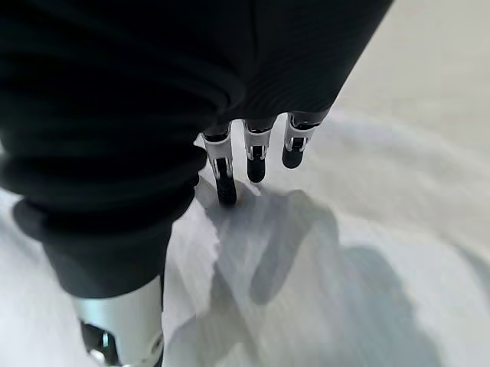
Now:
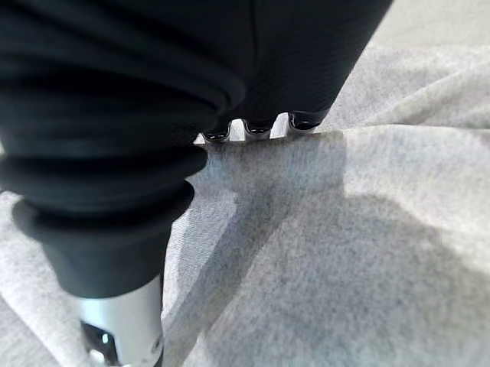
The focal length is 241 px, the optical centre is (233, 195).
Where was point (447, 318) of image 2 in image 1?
out of view
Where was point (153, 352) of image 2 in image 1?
on the gripper
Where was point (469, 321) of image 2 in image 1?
out of view
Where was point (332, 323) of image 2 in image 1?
out of view
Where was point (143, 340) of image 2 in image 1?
on the gripper
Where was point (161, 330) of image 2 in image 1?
on the gripper
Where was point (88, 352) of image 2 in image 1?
on the gripper
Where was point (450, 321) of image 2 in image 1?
out of view
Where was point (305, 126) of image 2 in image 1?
on the gripper
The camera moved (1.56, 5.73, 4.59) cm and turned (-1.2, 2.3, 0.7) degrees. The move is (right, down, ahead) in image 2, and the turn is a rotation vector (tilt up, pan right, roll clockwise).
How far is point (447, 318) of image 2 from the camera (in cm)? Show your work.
Same point in image 1: out of view, so can't triangulate
Estimated depth ≈ 8.3 cm
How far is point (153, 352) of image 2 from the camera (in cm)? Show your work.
Same point in image 1: it moves with the camera, so can't triangulate
Estimated depth ≈ 7.5 cm
